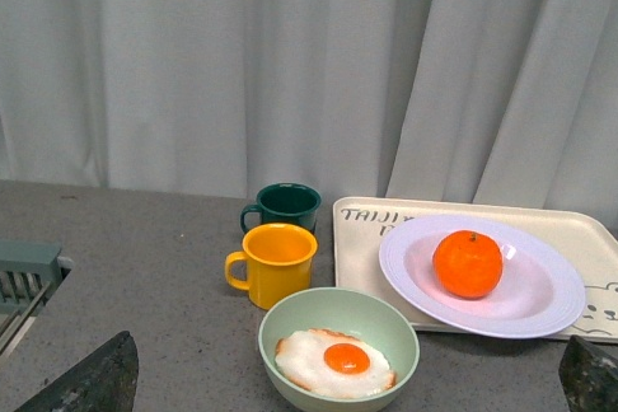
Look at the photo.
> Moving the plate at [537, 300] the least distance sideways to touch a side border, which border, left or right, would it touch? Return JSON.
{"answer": "right"}
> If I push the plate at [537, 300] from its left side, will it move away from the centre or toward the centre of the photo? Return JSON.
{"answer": "away from the centre"}
